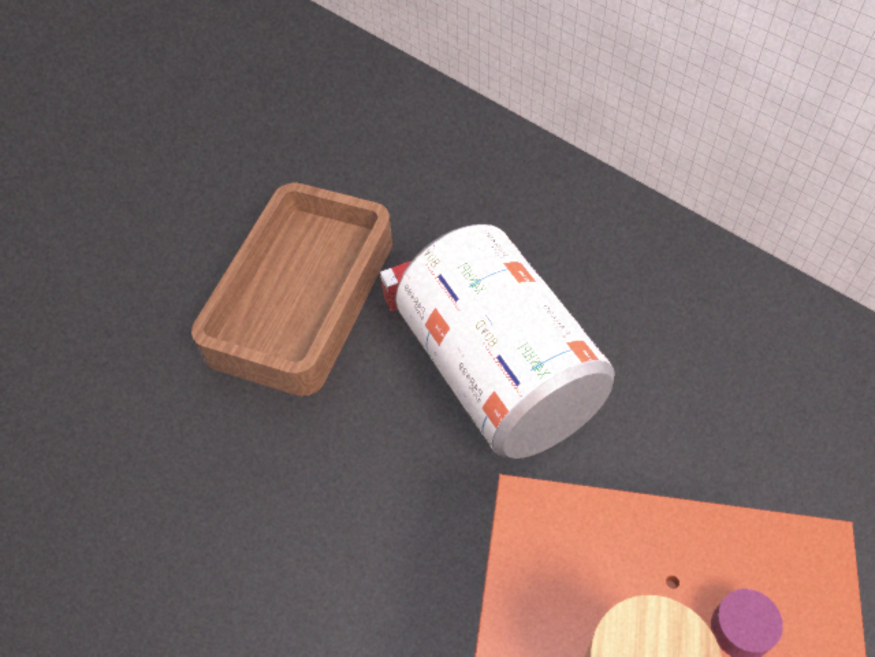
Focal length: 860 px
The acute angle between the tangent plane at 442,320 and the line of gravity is 39°.
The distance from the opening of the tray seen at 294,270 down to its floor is 1.9 centimeters.
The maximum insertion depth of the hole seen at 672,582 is 0.7 centimeters.
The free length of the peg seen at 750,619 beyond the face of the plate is 1.4 centimeters.
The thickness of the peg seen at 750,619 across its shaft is 2.4 centimeters.
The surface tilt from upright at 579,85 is 0°.
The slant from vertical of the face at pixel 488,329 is 67°.
